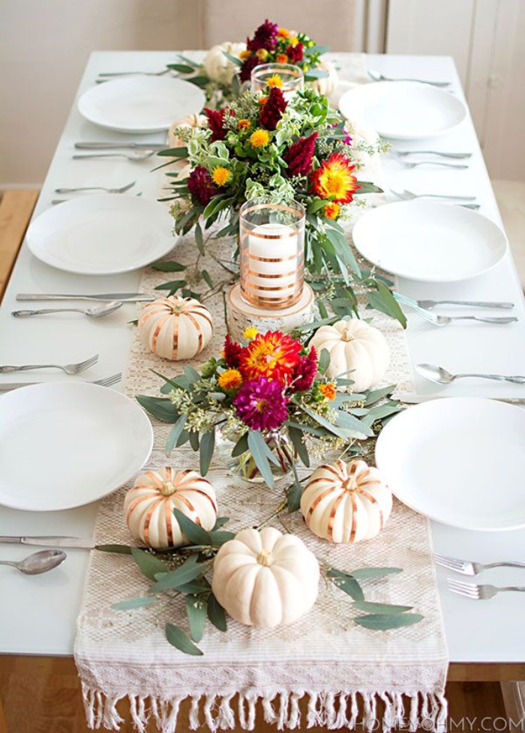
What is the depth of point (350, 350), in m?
1.187
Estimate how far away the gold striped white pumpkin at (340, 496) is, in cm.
99.2
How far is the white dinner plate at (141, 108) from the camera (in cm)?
209.8
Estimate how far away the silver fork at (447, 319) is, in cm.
138.9
